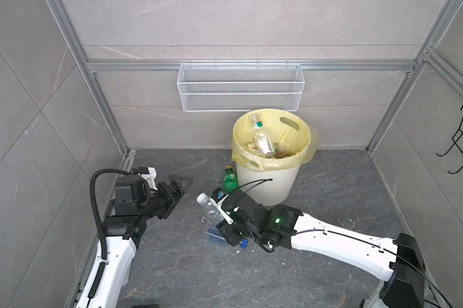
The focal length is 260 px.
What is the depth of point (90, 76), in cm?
94.3
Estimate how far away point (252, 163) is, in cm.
80.6
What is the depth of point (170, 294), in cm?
81.9
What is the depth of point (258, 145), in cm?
92.9
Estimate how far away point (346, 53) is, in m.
0.920
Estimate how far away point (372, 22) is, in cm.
84.5
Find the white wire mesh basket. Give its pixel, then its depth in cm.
(194, 88), 90.8 cm
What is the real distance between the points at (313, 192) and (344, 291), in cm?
39.0
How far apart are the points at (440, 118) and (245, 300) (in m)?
0.882
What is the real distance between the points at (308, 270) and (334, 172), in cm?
47.9
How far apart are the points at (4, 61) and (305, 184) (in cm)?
103.3
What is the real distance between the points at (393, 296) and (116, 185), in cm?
58.3
